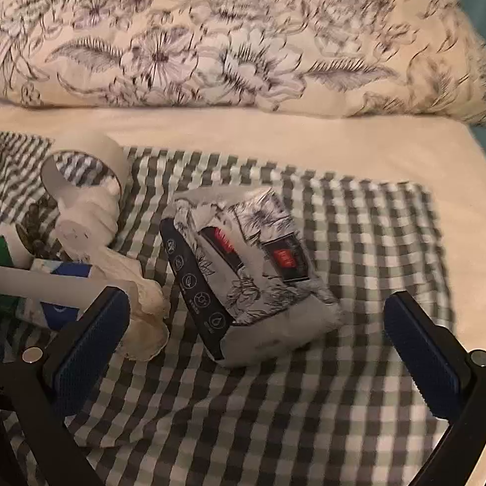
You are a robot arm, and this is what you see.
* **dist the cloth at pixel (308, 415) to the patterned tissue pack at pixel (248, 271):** 95 millimetres.
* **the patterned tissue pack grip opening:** 89 millimetres.
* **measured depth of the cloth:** 147 millimetres.
